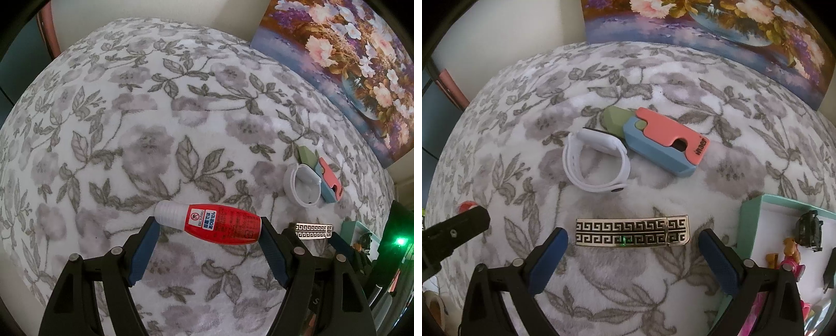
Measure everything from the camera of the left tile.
Looking at the white cap at (x=169, y=213) and the spot at (x=193, y=283), the camera sits closer to the white cap at (x=169, y=213).
The z-distance from the camera to the spot at (x=137, y=231) is 5.6 inches.
The depth of the spot at (x=187, y=81) is 8.1 inches.
The range from the camera to the spot at (x=102, y=205) is 5.6 inches.
The distance from the camera to the spot at (x=106, y=94) is 7.0 inches.
The spot at (x=256, y=46) has a depth from the camera of 10.6 inches.
The spot at (x=286, y=243) appears at a camera distance of 3.0 inches.
